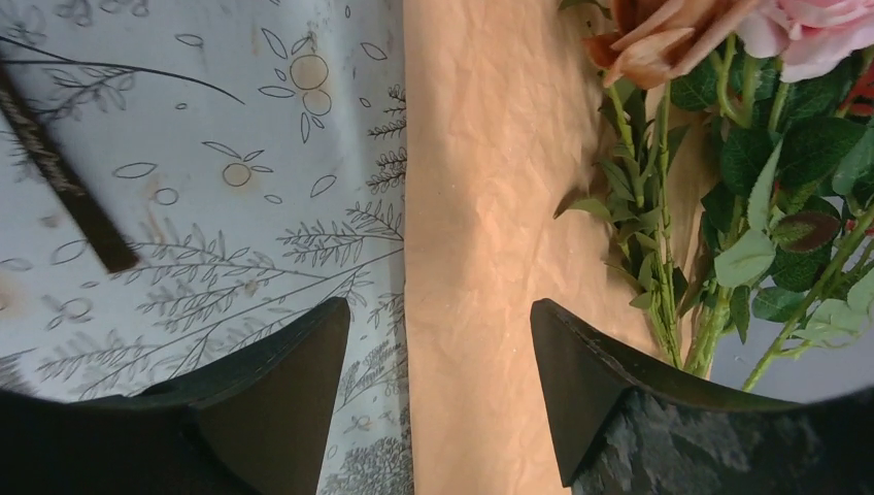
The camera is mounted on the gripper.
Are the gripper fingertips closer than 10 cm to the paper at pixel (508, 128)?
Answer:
Yes
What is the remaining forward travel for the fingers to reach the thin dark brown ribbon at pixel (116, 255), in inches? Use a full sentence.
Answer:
The approach-axis offset between the TCP and the thin dark brown ribbon at pixel (116, 255) is 0.3 in.
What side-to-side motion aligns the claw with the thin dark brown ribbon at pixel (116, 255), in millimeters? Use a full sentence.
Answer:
In the left-right direction, the thin dark brown ribbon at pixel (116, 255) is displaced from the claw by 102 mm left.
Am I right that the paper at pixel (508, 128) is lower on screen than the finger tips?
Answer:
No.
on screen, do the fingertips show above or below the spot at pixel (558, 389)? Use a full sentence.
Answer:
In the photo, the fingertips are above the spot at pixel (558, 389).
